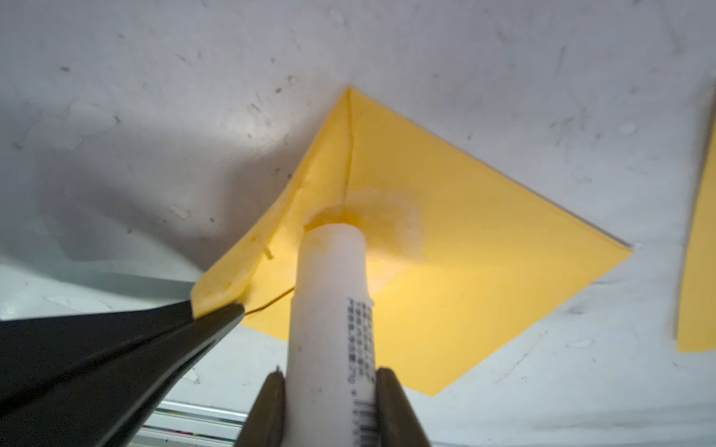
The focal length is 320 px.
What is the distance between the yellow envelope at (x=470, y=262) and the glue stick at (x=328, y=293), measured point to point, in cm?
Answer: ~5.9 cm
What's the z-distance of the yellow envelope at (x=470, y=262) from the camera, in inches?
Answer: ~4.9 in
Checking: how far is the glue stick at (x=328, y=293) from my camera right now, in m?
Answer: ~0.093 m
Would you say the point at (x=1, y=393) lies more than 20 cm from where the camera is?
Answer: no
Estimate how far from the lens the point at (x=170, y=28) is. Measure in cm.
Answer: ~7.6 cm
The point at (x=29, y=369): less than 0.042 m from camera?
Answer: no
